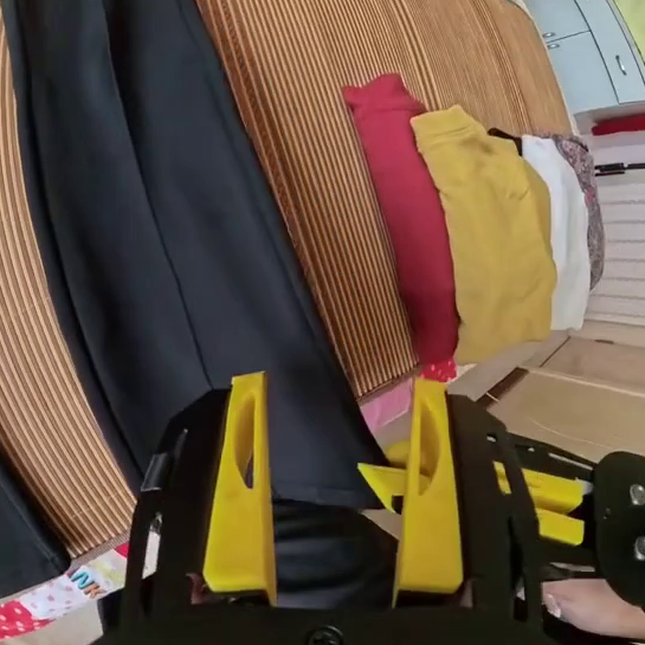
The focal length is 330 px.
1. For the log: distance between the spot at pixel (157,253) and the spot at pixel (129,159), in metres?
approximately 0.108 m
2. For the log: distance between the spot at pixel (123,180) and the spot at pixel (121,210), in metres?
approximately 0.032 m
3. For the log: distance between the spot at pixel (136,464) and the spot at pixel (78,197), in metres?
approximately 0.292 m
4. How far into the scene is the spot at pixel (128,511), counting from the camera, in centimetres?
approximately 34.1 cm
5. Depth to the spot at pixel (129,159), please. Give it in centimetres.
approximately 29.9 cm
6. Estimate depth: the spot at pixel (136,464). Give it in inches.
approximately 12.4 in
